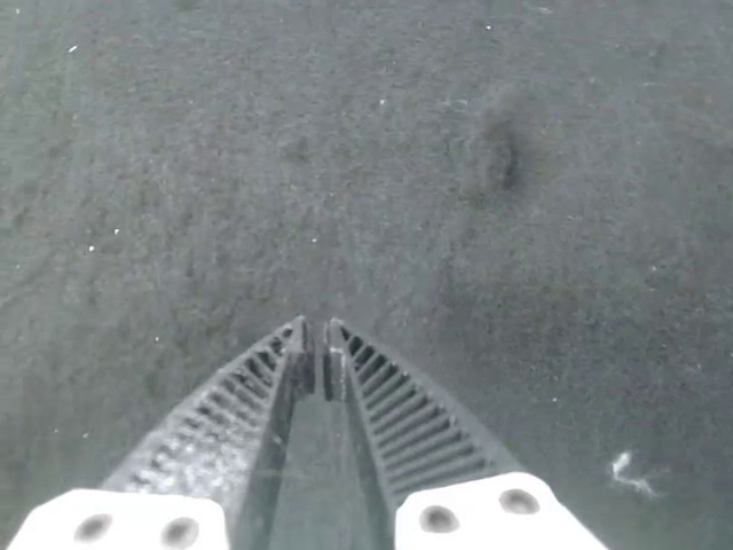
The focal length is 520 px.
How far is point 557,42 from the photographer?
0.19 m

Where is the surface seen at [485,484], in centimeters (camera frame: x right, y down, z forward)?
(1.9, 3.3, 8.0)

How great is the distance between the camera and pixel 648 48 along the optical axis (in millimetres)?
180

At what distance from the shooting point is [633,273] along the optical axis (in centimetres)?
16.4

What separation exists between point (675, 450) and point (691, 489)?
0.01m

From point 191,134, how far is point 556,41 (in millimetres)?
138

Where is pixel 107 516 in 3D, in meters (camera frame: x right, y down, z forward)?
(-0.036, 0.035, 0.073)

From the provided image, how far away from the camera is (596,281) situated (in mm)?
165

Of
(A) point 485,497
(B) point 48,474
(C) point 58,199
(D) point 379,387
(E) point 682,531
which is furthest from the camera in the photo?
(C) point 58,199

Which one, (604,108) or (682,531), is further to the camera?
(604,108)

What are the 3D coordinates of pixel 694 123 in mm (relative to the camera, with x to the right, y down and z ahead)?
(110, -48, 172)

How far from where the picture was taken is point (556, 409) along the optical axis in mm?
158

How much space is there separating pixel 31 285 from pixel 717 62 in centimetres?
25.4

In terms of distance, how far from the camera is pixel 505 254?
0.17 m

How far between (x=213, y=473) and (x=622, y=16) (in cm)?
19.6

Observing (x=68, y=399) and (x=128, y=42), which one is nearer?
(x=68, y=399)

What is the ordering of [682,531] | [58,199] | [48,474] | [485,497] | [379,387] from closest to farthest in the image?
[485,497]
[379,387]
[682,531]
[48,474]
[58,199]

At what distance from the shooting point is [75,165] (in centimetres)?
20.2

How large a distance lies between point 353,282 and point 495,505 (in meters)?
0.11

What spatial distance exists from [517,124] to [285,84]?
87 mm

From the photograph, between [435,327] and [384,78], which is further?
[384,78]

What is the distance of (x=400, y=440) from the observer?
9.3 centimetres

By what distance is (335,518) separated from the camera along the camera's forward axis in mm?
160
